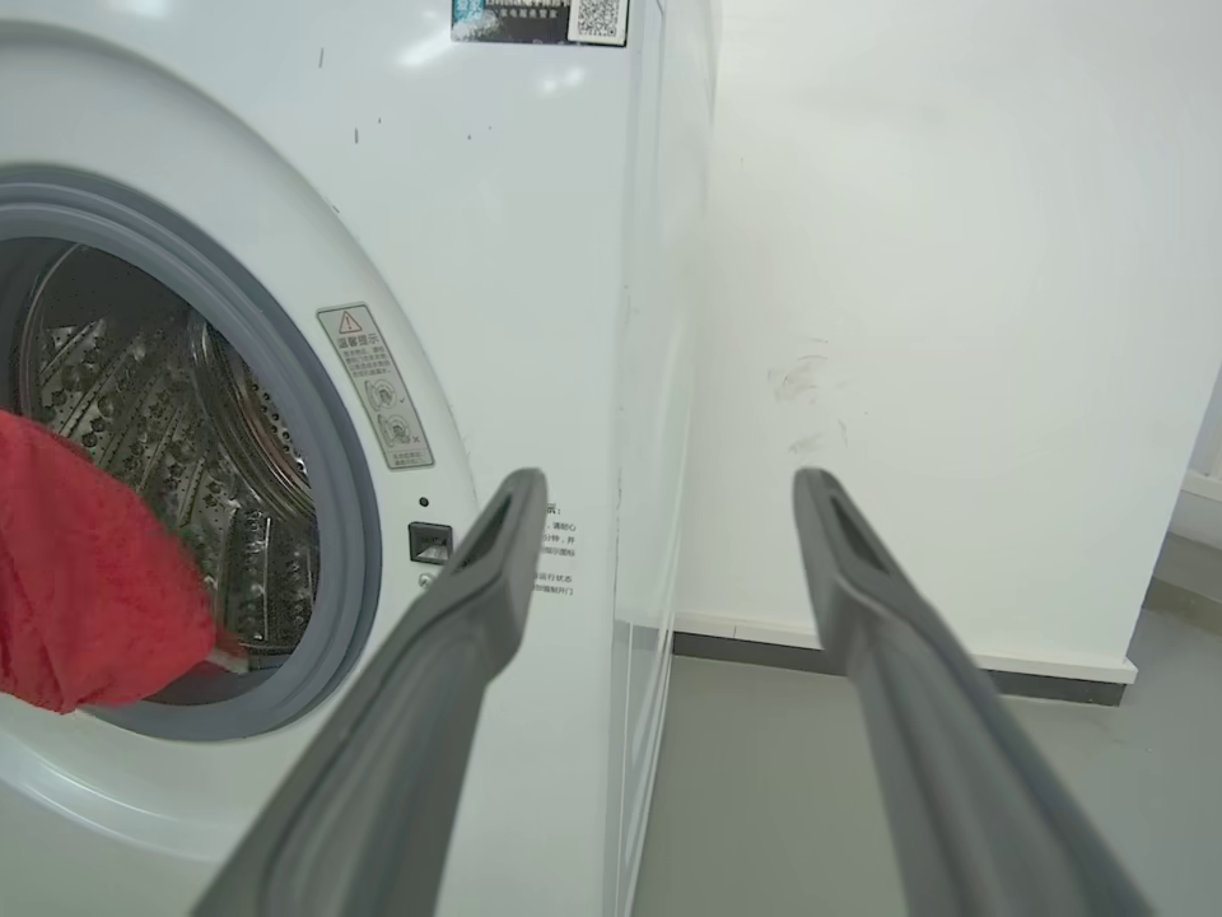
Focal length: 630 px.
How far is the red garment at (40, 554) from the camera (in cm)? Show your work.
Real size ~ 13.2 cm
Opposite edges: (20, 697), (57, 435)
Size in pixels = sqrt((57 - 20)**2 + (697 - 435)**2) = 265 px
Depth = focal length * real size / size in pixels = 630 * 13.2 / 265 = 31.4 cm
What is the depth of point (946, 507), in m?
0.913
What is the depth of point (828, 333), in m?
0.866
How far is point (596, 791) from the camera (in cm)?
34.3
